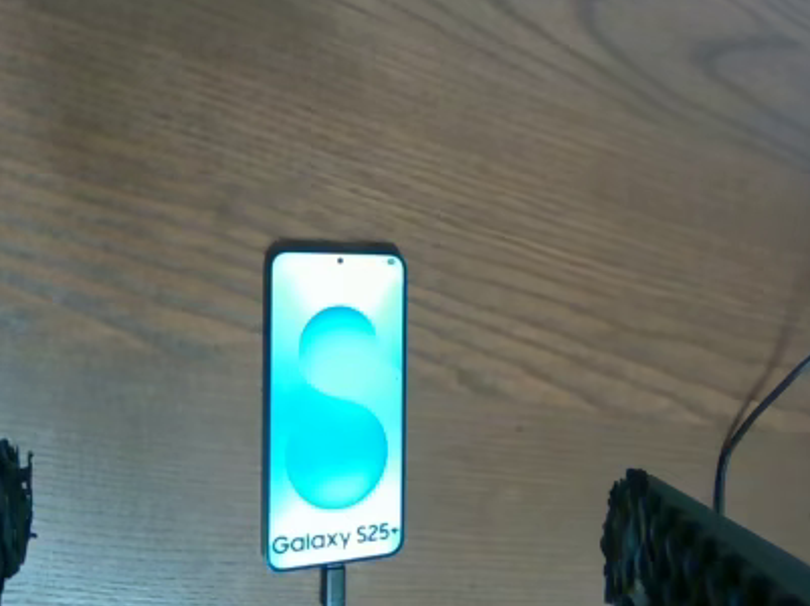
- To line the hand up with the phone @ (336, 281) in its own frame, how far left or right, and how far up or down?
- 1.0 centimetres right, 7.5 centimetres down.
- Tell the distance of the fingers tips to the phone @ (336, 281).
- 23.9 centimetres.
